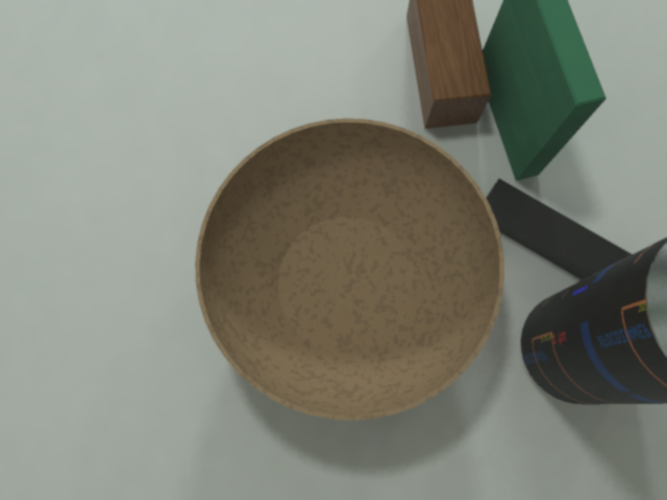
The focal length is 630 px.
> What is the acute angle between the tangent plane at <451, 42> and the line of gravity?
About 90 degrees.
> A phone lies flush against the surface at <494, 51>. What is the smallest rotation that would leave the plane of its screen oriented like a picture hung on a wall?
About 0 degrees.
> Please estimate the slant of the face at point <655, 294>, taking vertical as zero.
About 45 degrees.
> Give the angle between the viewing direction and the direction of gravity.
About 14 degrees.
